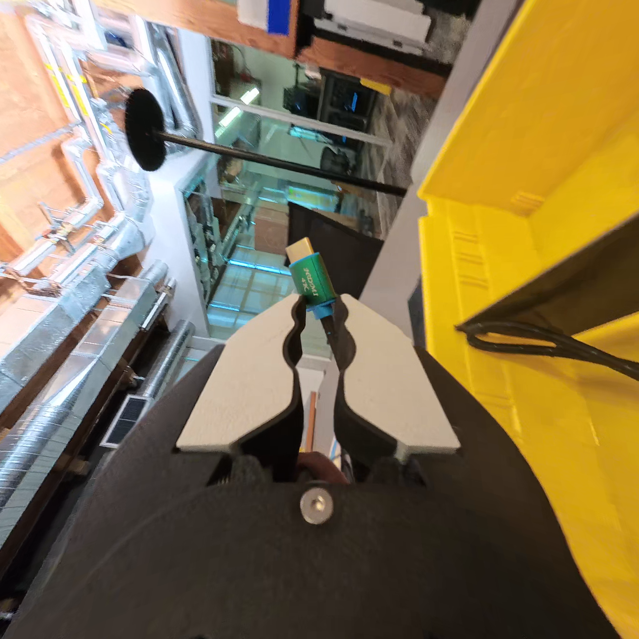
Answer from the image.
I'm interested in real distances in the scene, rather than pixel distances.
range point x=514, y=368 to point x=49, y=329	3.11 m
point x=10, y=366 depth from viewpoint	1.95 m
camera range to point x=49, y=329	2.21 m
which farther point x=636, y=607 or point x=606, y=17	Point x=606, y=17
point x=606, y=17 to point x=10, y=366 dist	3.05 m
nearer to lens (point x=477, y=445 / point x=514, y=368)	Point x=477, y=445
